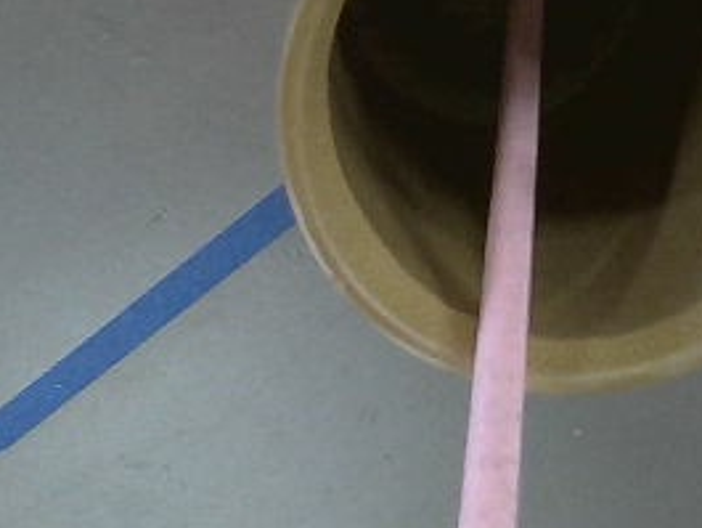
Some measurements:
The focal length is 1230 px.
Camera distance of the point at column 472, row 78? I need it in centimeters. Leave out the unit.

28.0

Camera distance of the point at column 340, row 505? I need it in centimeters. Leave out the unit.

33.9

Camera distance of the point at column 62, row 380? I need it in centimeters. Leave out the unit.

32.2

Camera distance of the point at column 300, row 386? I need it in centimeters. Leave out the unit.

32.4

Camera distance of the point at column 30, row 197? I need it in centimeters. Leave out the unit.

30.2

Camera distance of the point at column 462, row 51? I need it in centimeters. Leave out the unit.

28.0

